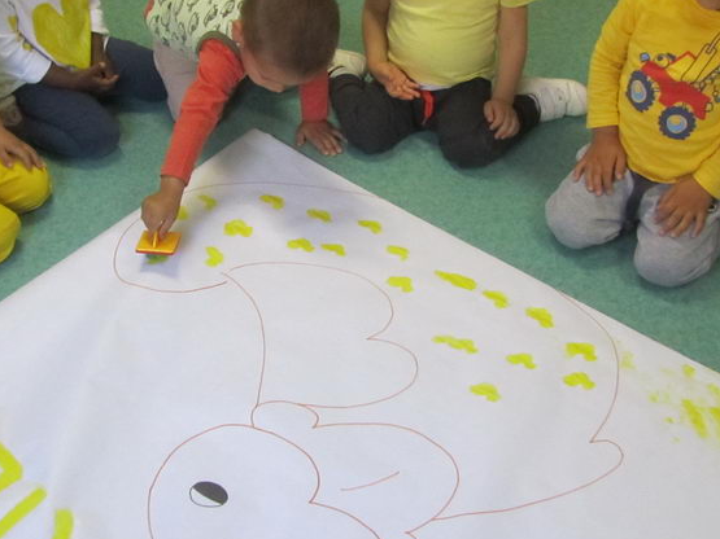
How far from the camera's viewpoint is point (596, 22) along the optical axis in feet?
6.12

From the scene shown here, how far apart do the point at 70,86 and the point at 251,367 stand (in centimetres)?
60

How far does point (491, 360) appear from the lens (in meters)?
1.22

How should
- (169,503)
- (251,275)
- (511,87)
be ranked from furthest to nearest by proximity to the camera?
1. (511,87)
2. (251,275)
3. (169,503)

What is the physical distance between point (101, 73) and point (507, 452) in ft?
2.87

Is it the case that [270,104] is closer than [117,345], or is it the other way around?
[117,345]

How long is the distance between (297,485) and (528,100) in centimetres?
79

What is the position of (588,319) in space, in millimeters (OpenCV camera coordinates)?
(288, 63, 1288)

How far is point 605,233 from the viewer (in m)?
1.38

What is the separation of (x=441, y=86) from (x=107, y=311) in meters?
0.66

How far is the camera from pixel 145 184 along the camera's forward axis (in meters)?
1.45

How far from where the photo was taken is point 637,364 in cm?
123

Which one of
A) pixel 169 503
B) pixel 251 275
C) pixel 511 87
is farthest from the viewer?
pixel 511 87

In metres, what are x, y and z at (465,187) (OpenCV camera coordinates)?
(0.16, -0.12, 1.50)

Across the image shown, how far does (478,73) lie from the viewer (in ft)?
5.14

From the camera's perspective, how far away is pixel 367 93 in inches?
61.0

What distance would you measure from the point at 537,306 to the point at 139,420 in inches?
20.7

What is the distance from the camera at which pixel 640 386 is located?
1.21 meters

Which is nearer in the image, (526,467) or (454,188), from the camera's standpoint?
(526,467)

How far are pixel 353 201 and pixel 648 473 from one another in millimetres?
552

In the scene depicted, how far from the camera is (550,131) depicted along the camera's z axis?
1621 mm

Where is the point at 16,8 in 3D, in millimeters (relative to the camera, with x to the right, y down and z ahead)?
(-501, -381, 1404)
